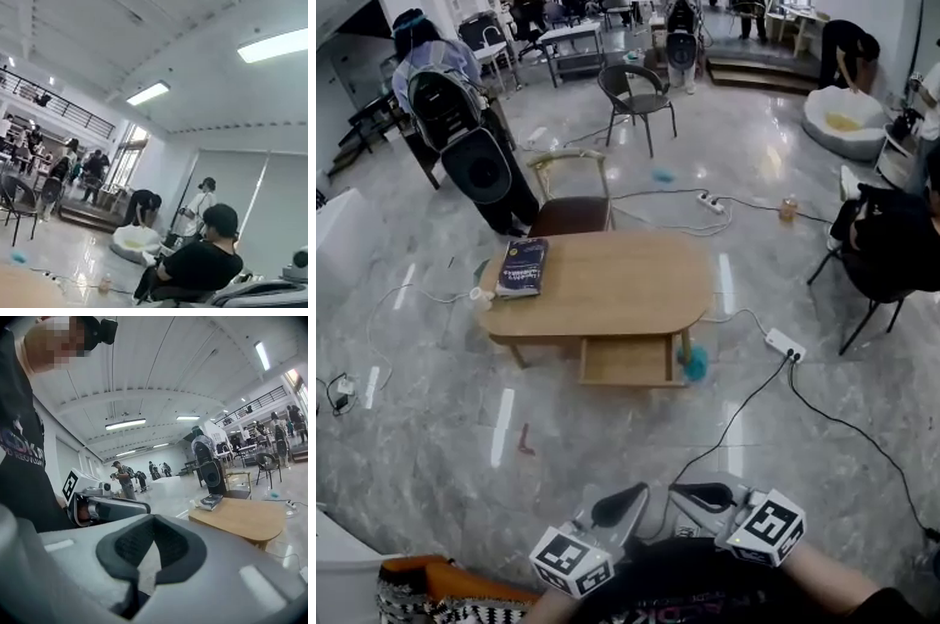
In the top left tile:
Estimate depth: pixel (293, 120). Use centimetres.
I'd say 256.7 cm.
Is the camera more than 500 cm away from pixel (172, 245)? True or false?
False
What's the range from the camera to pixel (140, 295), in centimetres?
152.9 cm.
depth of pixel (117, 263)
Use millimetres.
Depth: 2521 mm.
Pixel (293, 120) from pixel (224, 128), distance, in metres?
~1.484 m
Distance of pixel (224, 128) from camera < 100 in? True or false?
False
